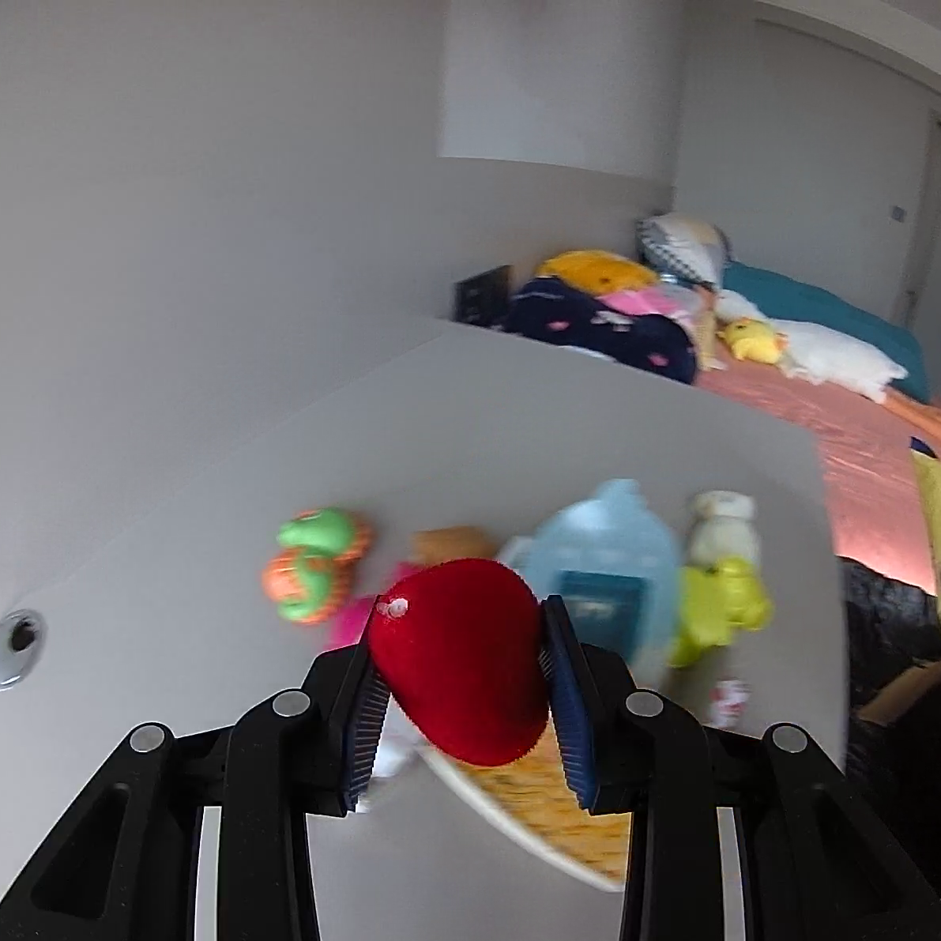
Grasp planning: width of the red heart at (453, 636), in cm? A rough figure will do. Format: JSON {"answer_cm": 3}
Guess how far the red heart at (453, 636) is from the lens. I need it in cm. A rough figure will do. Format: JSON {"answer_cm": 10}
